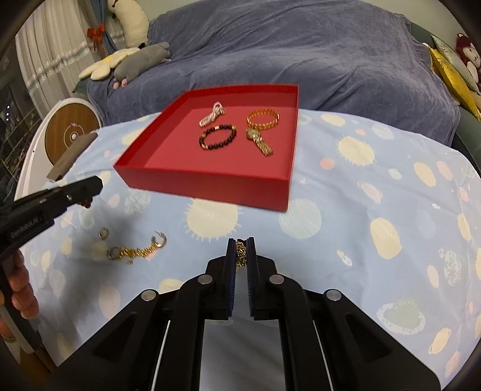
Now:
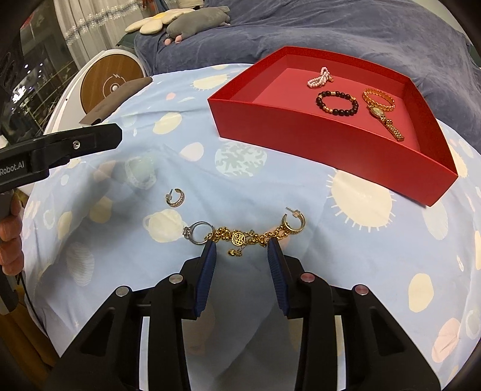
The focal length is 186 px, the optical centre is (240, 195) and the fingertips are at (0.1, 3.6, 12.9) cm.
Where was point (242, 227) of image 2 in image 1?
[133, 247]
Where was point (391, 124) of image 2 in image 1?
[262, 143]
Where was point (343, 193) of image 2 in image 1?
[197, 216]
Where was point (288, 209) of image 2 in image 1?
[156, 232]
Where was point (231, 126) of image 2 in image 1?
[132, 181]
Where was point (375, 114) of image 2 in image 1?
[250, 137]
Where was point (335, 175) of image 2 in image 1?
[193, 204]
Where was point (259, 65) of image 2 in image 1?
[159, 119]
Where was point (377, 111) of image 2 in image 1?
[253, 133]
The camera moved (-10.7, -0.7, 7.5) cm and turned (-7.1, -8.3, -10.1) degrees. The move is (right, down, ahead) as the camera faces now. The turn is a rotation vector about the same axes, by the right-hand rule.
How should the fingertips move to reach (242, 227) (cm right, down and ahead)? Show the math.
Match in image 1: (133, 247)
Lens distortion: too large to triangulate
Depth by eye ~ 13.6 cm
Right of the camera = (x - centre x) * depth / focal length = (242 - 240) * 13.6 / 186 = 0.1 cm
Down from the camera = (y - centre y) * depth / focal length = (227 - 195) * 13.6 / 186 = 2.3 cm
From the fingertips = (right, down, depth) - fingertips = (0.1, 2.3, 13.6) - (0.1, 3.6, 12.9) = (0.0, -1.3, 0.7) cm
Would the fingertips close on that exact spot? maybe
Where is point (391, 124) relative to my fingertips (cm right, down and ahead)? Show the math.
Match in image 1: (262, 143)
Lens distortion: too large to triangulate
Depth by eye ~ 16.2 cm
Right of the camera ~ 18.9 cm
Down from the camera ~ -8.9 cm
From the fingertips = (right, down, depth) - fingertips = (18.9, -8.9, 16.2) - (0.1, 3.6, 12.9) = (18.8, -12.5, 3.3) cm
Would the fingertips close on that exact spot? no
